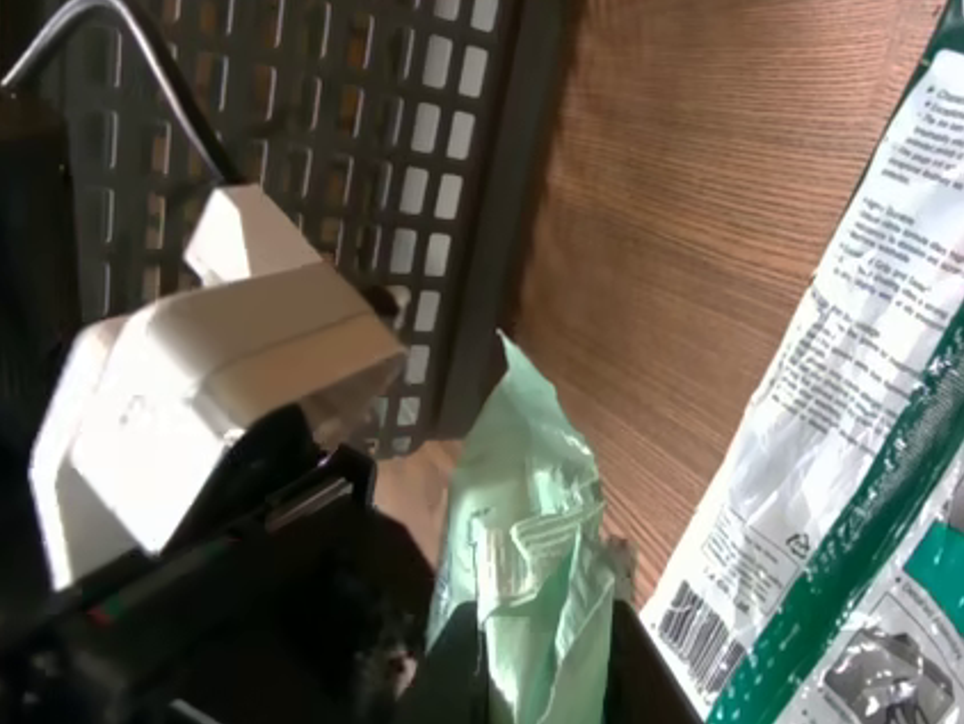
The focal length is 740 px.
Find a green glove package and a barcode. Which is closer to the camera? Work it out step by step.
Green glove package: pixel (524, 562), depth ≈ 8.6 cm
Barcode: pixel (697, 638), depth ≈ 27.4 cm
Comparison: 8.6 < 27.4
Closer: green glove package
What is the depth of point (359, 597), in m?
0.162
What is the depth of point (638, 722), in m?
0.063
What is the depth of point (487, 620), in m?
0.082
